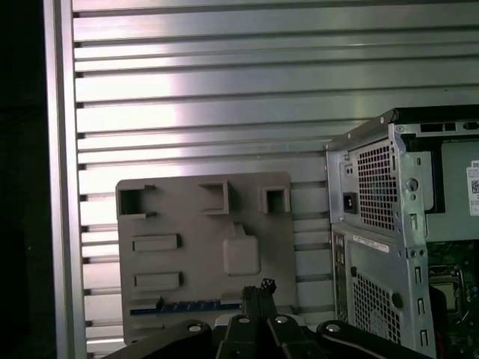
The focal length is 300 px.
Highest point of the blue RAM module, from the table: 3.1 cm
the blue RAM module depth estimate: 35.2 cm
